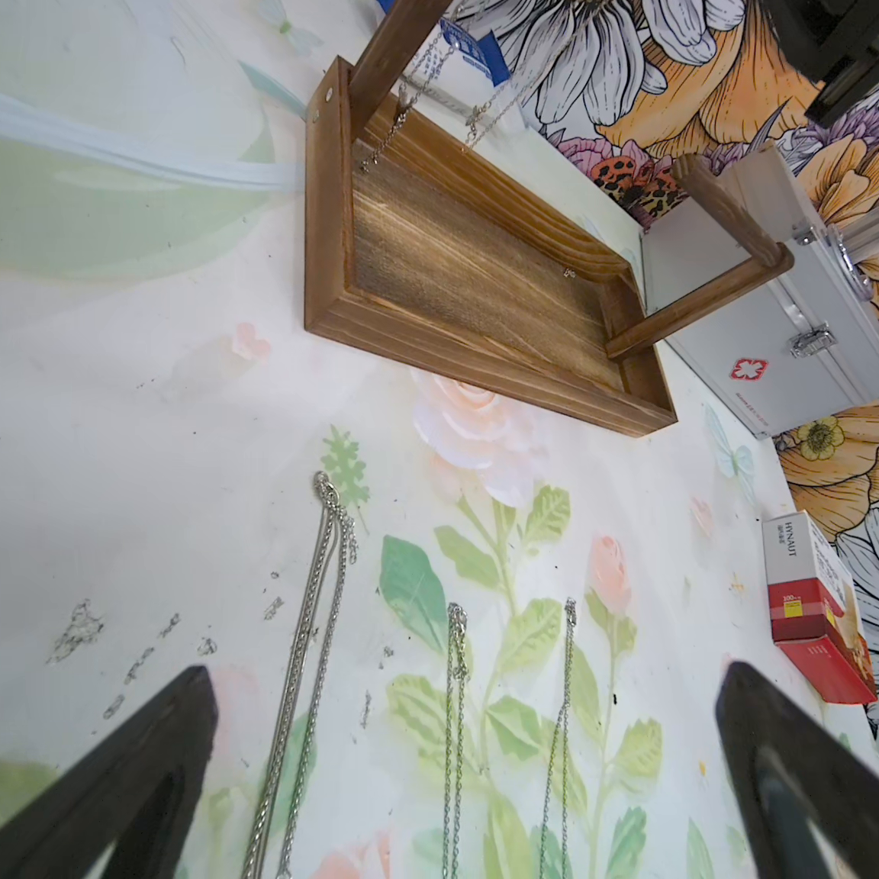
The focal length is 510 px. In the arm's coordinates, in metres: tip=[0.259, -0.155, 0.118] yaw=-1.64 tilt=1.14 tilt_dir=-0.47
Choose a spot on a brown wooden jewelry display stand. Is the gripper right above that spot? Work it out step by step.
Brown wooden jewelry display stand: at (455, 279)
Spot straight below the gripper: (243, 708)
Offset right in the picture ≈ 0.087 m
Offset up in the picture ≈ 0.235 m
Picture right, in the arm's axes = (cos(yaw), sin(yaw)) = (cos(-1.64), sin(-1.64)) = (-0.069, -0.998)
Picture up, in the arm's axes = (-sin(yaw), cos(yaw)) = (0.998, -0.069)
Move = offset right · picture right + offset up · picture up = 0.087 · (-0.069, -0.998) + 0.235 · (0.998, -0.069) = (0.229, -0.103) m
Target = tip + move = (0.259, -0.155) + (0.229, -0.103) = (0.488, -0.258) m
Length of the move = √(0.229² + (-0.103)²) = 0.251 m
Lined up (within 0.02 m)? 0.251 ≥ 0.02, so no
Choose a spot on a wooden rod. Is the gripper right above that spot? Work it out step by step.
Wooden rod: at (751, 273)
Spot straight below the gripper: (243, 708)
Offset right in the picture ≈ 0.264 m
Offset up in the picture ≈ 0.261 m
Picture right, in the arm's axes = (cos(yaw), sin(yaw)) = (cos(-1.64), sin(-1.64)) = (-0.069, -0.998)
Picture up, in the arm's axes = (-sin(yaw), cos(yaw)) = (0.998, -0.069)
Move = offset right · picture right + offset up · picture up = 0.264 · (-0.069, -0.998) + 0.261 · (0.998, -0.069) = (0.242, -0.281) m
Target = tip + move = (0.259, -0.155) + (0.242, -0.281) = (0.501, -0.436) m
Length of the move = √(0.242² + (-0.281)²) = 0.371 m
Lined up (within 0.02 m)? 0.371 ≥ 0.02, so no
